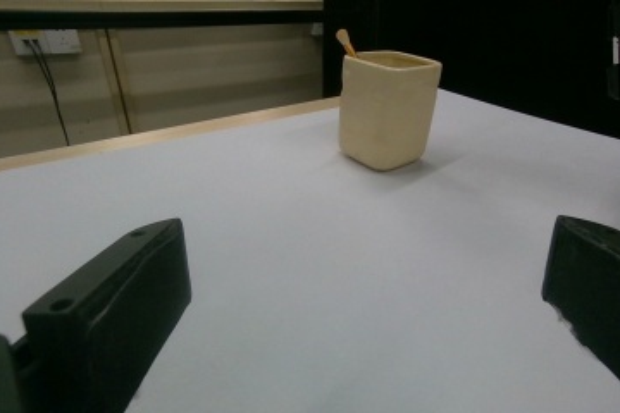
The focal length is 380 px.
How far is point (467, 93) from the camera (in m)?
1.19
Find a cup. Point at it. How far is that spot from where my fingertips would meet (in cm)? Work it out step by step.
Where the fingertips would meet: at (361, 231), depth ≈ 11.4 cm
Cup: at (388, 107), depth ≈ 36.6 cm
Forward = object depth - fingertip depth = 36.6 - 11.4 = 25.2 cm
Right of the fingertips ≈ 4.8 cm
Down from the fingertips ≈ -10.5 cm
Distance = √(forward² + right² + down²) = √(25.2² + 4.8² + (-10.5)²) = 27.7 cm
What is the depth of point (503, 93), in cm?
108.4
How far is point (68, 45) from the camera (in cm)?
117.8
